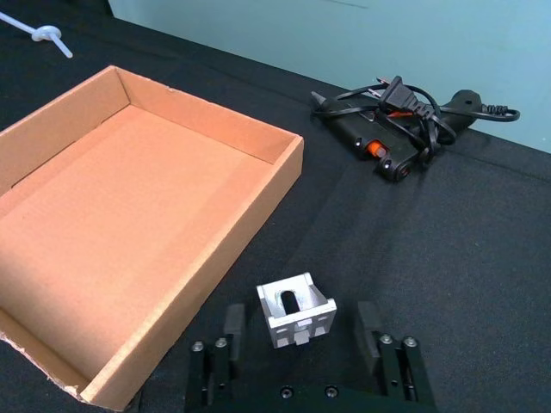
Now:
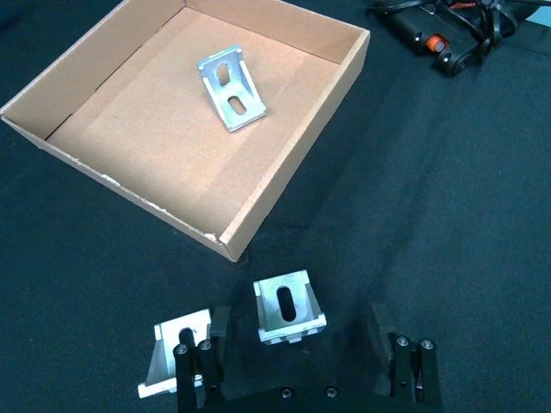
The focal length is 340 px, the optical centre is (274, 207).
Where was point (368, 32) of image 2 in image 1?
[300, 138]
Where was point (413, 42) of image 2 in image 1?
[355, 147]
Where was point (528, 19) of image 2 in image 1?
[471, 128]
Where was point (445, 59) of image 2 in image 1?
[386, 166]
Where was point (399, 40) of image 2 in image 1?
[342, 144]
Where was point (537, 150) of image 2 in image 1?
[489, 267]
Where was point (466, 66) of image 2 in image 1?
[408, 173]
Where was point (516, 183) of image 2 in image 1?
[468, 309]
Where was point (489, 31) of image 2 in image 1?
[428, 140]
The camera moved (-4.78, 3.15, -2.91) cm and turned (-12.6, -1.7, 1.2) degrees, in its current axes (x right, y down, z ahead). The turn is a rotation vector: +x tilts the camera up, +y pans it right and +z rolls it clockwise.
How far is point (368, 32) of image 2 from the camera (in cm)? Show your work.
Match in image 1: (300, 138)
Lens distortion: small
With the camera's turn undone = (300, 138) rotated by (12.6, 1.7, -1.2) degrees = (310, 54)
Shift in x = 310 - 368 = -58 px
Pixels from centre = 310 - 274 = 36 px
Depth = (focal length * move right - pixels from centre * move ahead) / shift = (340 * (-4.78) - 36 * (-2.91)) / (-58) = (-1625.2 - (-104.76)) / (-58) = -1520.44 / (-58) = 26.2 cm
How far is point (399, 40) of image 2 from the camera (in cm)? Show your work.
Match in image 1: (342, 144)
Lens distortion: small
With the camera's turn undone = (342, 144) rotated by (12.6, 1.7, -1.2) degrees = (355, 60)
Shift in x = 355 - 399 = -44 px
Pixels from centre = 355 - 274 = 81 px
Depth = (focal length * move right - pixels from centre * move ahead) / shift = (340 * (-4.78) - 81 * (-2.91)) / (-44) = (-1625.2 - (-235.71)) / (-44) = -1389.49 / (-44) = 31.6 cm
